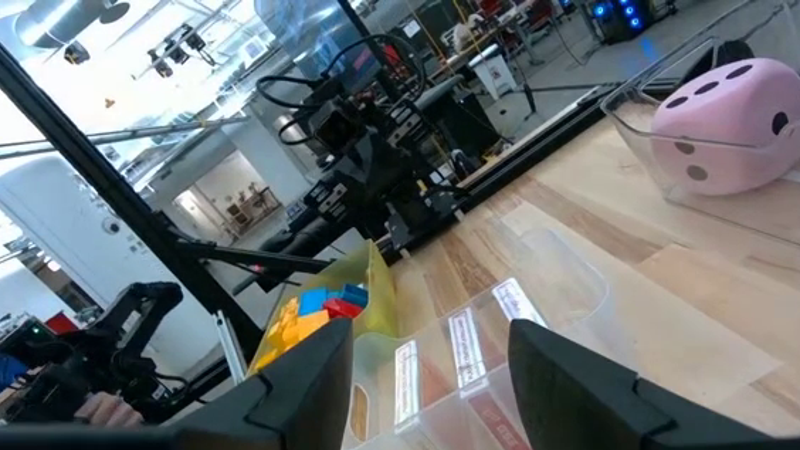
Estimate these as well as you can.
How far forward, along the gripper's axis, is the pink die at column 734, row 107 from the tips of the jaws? 259 mm
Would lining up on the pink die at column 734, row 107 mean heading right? yes
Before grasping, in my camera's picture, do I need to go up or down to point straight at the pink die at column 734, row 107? up
